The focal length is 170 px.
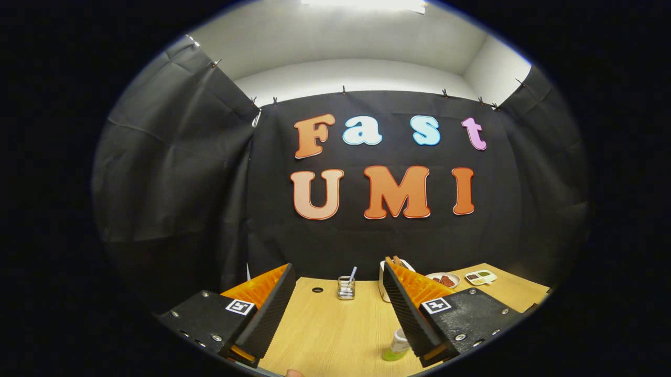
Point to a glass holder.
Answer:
[346,287]

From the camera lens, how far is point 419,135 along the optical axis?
2.920ft

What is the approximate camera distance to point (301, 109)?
1035 millimetres

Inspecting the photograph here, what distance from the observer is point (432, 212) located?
81.0cm

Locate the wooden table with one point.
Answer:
[335, 330]

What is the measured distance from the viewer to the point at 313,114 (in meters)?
1.009

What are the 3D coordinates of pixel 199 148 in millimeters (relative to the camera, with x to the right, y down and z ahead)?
(-687, -265, 605)

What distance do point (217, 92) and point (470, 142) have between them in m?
1.633

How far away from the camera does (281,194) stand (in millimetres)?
932

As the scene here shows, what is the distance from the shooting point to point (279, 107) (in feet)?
3.509

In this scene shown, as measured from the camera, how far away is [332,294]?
619 mm

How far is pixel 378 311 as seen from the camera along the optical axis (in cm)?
46.8

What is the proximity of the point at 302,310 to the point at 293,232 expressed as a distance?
19.09 inches

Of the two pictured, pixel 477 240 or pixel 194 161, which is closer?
pixel 194 161

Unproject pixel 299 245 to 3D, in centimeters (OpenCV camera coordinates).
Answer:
(-21.5, 30.8, 87.0)

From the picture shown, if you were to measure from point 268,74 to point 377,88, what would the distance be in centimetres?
131.1

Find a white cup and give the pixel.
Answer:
(399, 343)

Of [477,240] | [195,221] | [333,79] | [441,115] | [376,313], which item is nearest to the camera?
[376,313]

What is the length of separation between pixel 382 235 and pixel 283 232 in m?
0.530

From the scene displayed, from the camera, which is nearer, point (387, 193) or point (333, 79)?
point (387, 193)
